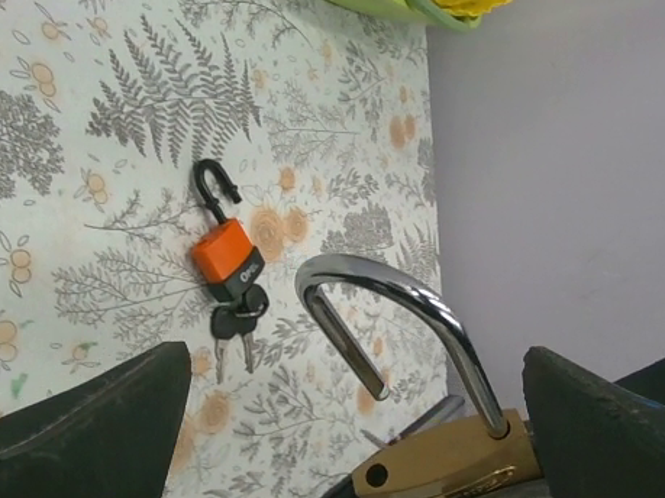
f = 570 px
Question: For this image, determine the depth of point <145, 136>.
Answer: approximately 356 mm

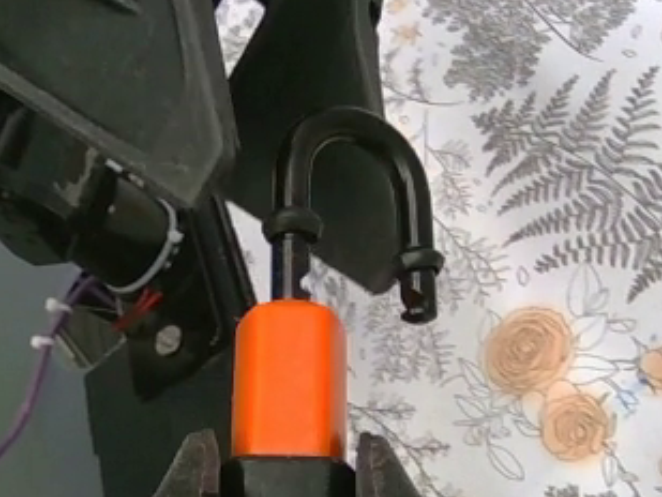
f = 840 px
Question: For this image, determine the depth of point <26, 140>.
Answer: approximately 437 mm

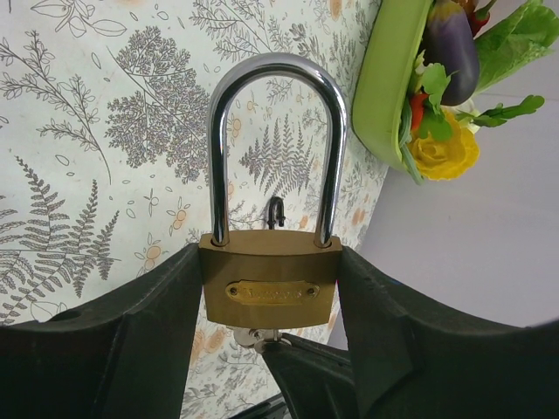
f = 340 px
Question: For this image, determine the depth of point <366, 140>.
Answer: approximately 540 mm

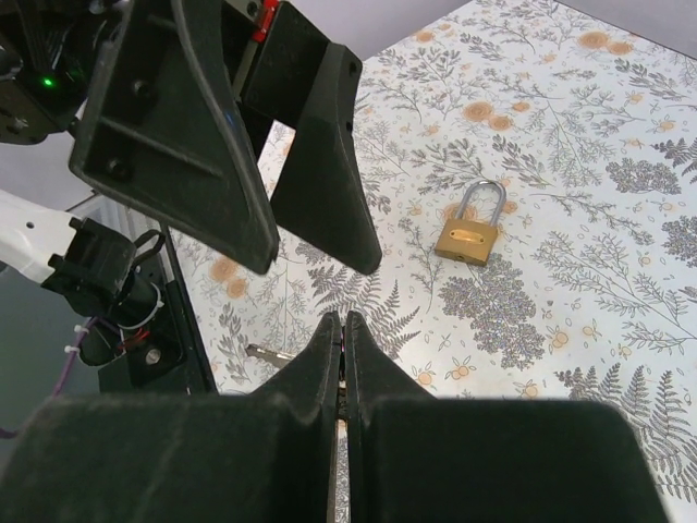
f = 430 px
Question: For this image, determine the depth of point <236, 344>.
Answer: approximately 489 mm

